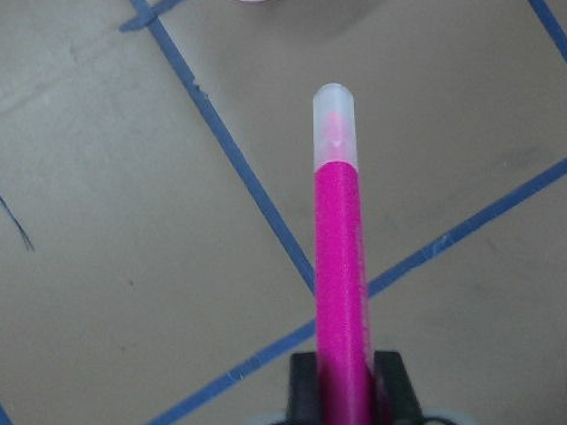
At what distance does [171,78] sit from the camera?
39.2 cm

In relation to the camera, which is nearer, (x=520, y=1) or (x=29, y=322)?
(x=520, y=1)

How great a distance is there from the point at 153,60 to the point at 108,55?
1.28 inches

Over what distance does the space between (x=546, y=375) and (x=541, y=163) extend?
15.1 centimetres

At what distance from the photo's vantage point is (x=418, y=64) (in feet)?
1.257

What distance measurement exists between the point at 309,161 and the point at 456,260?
126 mm

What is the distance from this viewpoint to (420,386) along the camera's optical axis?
39.5cm

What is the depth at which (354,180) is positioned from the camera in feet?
0.598

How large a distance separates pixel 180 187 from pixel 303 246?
0.097 m

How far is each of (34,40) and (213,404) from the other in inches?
11.33

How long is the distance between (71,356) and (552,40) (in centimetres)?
40.9

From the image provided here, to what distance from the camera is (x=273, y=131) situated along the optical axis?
390 mm

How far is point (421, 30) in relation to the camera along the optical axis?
382 mm

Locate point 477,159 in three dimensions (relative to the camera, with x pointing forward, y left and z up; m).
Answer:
(0.385, -0.138, 0.037)

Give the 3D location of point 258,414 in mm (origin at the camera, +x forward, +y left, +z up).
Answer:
(401, 17, -143)

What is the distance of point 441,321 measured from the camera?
0.392 meters

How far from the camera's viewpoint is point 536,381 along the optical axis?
1.282ft

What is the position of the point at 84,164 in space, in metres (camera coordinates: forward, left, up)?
(0.397, 0.141, 0.034)

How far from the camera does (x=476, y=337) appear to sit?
0.391 metres
